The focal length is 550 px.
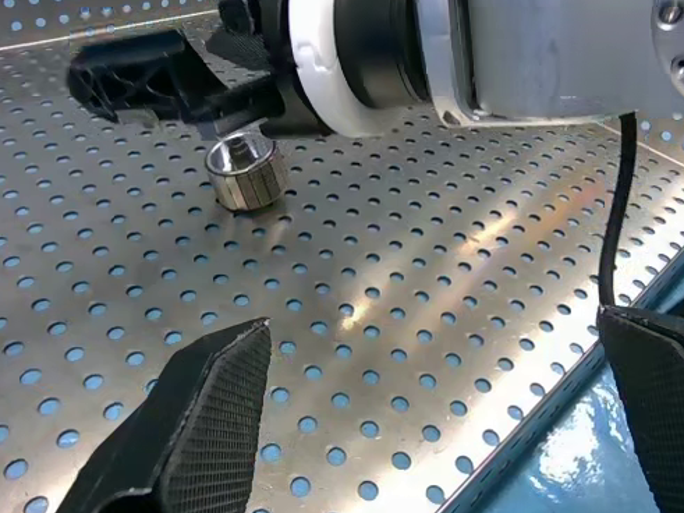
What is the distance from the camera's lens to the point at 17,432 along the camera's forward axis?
20.9cm

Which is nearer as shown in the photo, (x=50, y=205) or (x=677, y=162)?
(x=50, y=205)

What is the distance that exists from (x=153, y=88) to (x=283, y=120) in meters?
0.044

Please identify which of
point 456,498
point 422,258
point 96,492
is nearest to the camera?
point 96,492

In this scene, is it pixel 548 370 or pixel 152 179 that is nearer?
pixel 548 370

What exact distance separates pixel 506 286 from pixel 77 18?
1.150 feet

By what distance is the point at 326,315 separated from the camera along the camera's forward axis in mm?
255

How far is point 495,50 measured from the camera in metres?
0.136

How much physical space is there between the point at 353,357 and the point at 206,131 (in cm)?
11.2

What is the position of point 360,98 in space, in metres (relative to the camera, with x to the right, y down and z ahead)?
(0.006, -0.049, 0.171)

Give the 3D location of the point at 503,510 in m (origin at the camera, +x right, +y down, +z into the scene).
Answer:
(0.062, 0.099, 0.207)

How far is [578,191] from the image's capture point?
33.5cm

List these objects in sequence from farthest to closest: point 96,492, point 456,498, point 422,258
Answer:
point 422,258, point 456,498, point 96,492

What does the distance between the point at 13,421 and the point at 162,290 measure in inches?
3.03

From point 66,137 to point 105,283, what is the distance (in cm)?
12.6

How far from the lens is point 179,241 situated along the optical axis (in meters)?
0.283

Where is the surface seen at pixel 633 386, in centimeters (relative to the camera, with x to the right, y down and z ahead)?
(5.0, 2.3, 9.1)

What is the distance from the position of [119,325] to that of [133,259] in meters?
0.039

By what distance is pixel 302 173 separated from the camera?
0.324m

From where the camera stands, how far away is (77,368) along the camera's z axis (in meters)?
0.228

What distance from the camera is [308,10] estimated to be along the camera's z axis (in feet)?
0.507

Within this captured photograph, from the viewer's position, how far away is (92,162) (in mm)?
319
